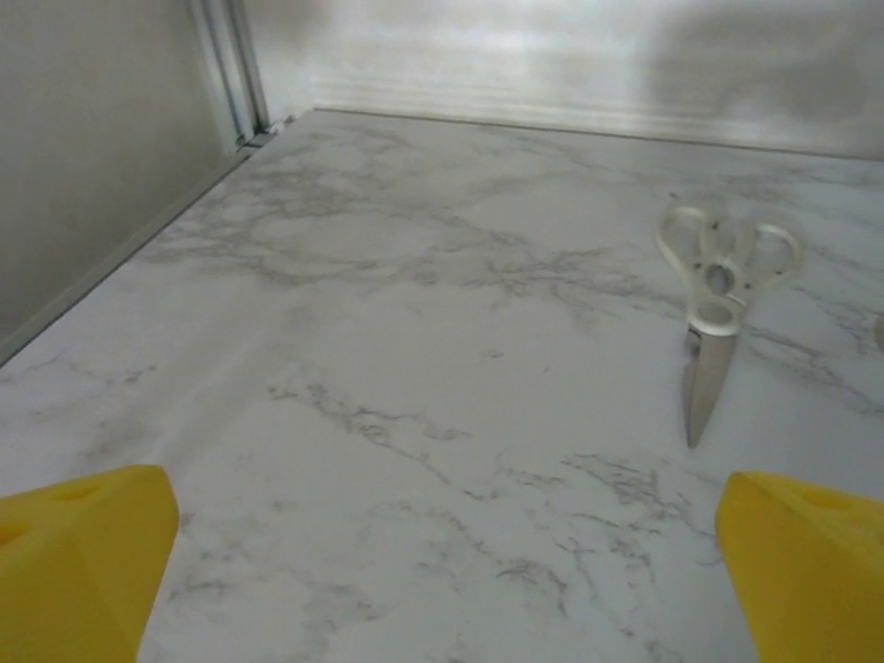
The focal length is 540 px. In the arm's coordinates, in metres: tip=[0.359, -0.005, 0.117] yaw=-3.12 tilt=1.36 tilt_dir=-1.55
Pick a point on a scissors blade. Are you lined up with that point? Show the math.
Scissors blade: pixel (707, 369)
Going straight down, the gripper lands: below the image
Gap right in the image ~ 0.122 m
Gap up in the image ~ 0.127 m
Image right, in the arm's axes = (cos(yaw), sin(yaw)) = (cos(-3.12), sin(-3.12)) = (-1.000, -0.022)
Image up, in the arm's axes = (-sin(yaw), cos(yaw)) = (0.022, -1.000)
Move = gap right * image right + gap up * image up = 0.122 * (-1.000, -0.022) + 0.127 * (0.022, -1.000) = (-0.119, -0.130) m
New position = tip + move = (0.359, -0.005) + (-0.119, -0.130) = (0.240, -0.135) m
Length of the move = sqrt((-0.119)**2 + (-0.130)**2) = 0.176 m
Lined up (within 0.02 m)? 0.176 >= 0.02, so no
